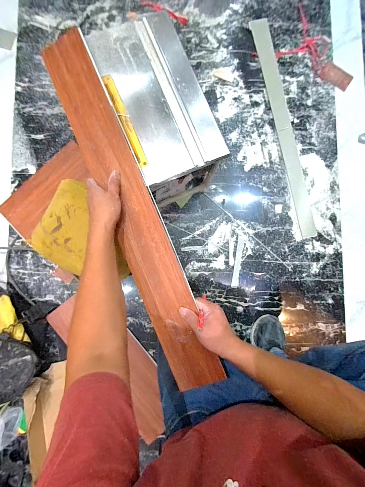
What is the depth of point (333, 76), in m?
0.83
